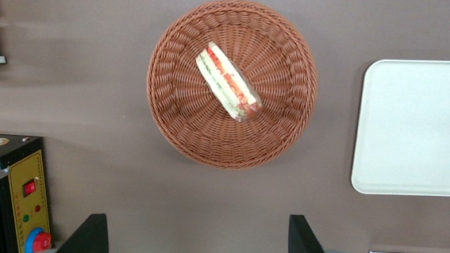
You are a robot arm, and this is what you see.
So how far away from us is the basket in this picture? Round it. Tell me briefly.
The depth is 21 inches.
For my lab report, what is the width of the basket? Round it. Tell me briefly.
I'd say 11 inches.
